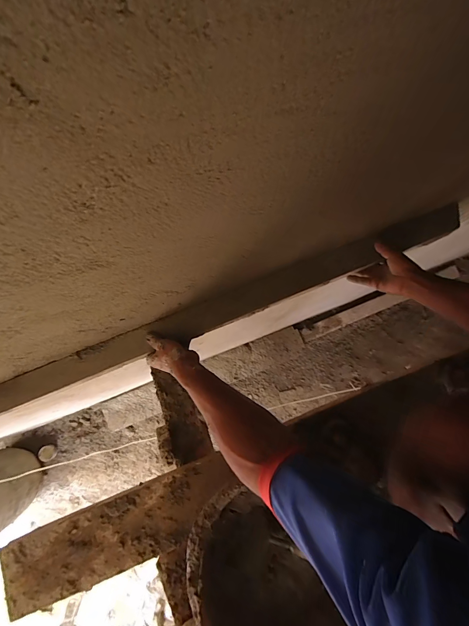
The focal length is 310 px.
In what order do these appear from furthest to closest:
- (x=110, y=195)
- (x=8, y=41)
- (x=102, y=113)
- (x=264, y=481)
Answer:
(x=264, y=481) > (x=110, y=195) > (x=102, y=113) > (x=8, y=41)

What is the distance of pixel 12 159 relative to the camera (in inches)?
6.19

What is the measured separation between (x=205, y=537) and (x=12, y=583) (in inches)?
15.92

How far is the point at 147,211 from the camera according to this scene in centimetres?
25.3

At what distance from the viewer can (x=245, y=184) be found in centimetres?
28.0

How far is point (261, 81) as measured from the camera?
0.179 metres

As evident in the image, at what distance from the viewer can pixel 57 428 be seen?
7.666ft

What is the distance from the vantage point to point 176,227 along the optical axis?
29.8 centimetres

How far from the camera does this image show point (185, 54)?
0.145 metres

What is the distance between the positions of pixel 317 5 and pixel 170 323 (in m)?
0.517

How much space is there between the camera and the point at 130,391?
94.55 inches

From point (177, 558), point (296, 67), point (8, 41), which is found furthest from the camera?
point (177, 558)

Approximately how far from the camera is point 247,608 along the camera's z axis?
0.441 meters

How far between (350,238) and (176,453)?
0.562 metres

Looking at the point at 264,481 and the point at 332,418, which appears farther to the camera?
the point at 332,418

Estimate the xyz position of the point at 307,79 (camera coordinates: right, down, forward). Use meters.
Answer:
(0.044, -0.145, 0.194)

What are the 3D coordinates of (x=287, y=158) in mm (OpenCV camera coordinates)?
(44, -133, 268)

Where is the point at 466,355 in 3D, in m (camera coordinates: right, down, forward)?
(0.472, 0.086, 0.666)

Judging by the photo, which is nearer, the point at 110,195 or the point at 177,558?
the point at 110,195

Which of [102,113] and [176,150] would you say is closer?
[102,113]

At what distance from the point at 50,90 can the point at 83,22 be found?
32 millimetres

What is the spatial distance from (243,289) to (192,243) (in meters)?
0.276

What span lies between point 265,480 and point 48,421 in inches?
97.47
